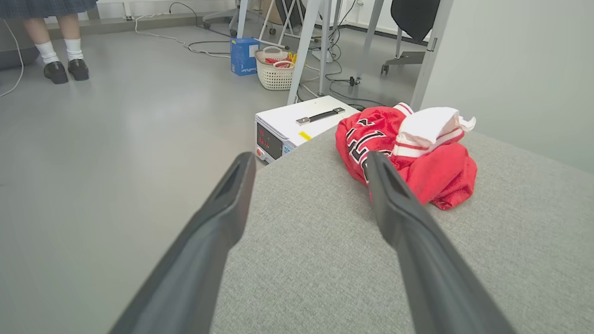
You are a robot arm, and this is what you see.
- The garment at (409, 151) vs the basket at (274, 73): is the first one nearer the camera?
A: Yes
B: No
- A: Yes
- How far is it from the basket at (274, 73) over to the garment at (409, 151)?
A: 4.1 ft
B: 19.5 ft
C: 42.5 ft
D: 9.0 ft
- A: 4.1 ft
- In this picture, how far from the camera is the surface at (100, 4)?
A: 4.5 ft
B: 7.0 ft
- B: 7.0 ft
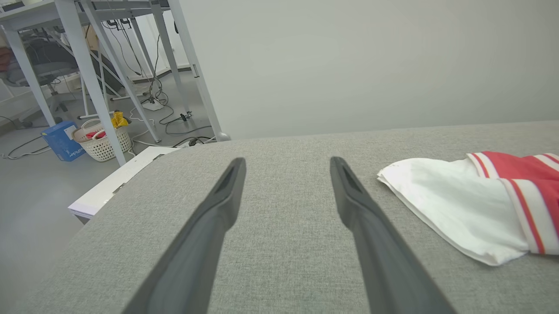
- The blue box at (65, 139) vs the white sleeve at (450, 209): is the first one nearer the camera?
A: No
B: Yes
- A: No
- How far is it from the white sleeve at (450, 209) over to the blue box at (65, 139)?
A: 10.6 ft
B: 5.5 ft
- B: 5.5 ft
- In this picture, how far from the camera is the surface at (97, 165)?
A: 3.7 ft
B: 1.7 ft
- A: 3.7 ft
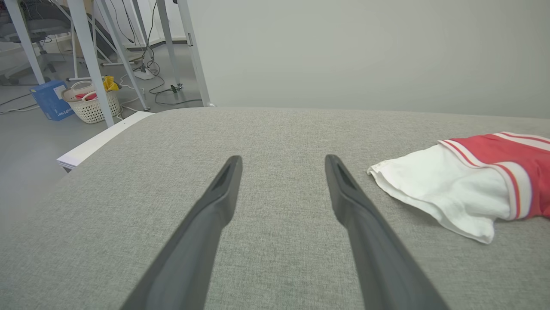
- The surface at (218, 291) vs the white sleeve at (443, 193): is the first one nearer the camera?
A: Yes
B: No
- A: Yes
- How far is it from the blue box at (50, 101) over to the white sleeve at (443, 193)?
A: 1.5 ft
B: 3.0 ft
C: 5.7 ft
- C: 5.7 ft
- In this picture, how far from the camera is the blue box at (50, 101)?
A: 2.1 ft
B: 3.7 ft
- B: 3.7 ft
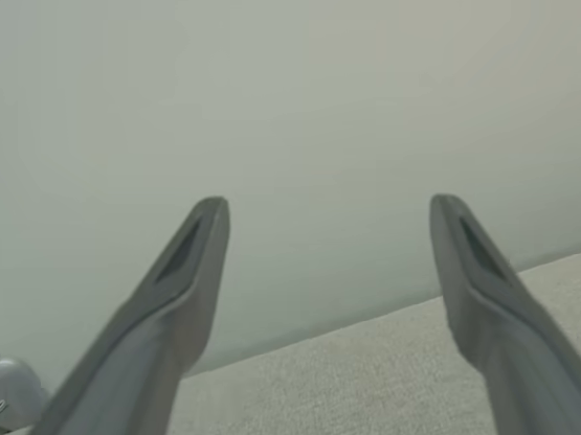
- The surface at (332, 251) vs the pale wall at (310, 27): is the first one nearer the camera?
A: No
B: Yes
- A: No
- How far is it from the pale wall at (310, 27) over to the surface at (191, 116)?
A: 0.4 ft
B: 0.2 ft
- A: 0.4 ft
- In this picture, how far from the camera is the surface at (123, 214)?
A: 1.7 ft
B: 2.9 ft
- A: 1.7 ft
